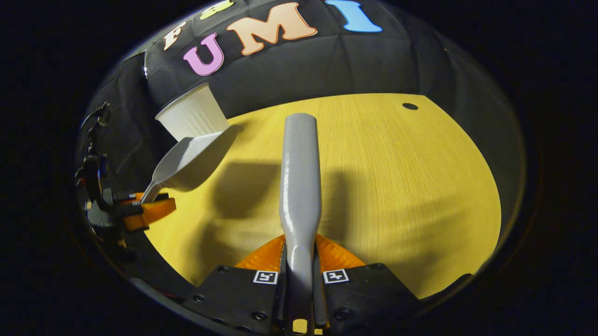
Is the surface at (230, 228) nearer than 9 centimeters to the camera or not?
Nope
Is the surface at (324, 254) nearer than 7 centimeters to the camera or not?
Nope
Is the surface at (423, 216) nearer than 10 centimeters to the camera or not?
Nope
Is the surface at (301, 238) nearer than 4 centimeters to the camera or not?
Nope
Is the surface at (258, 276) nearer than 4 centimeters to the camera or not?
Nope
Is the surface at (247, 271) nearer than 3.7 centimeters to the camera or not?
Nope
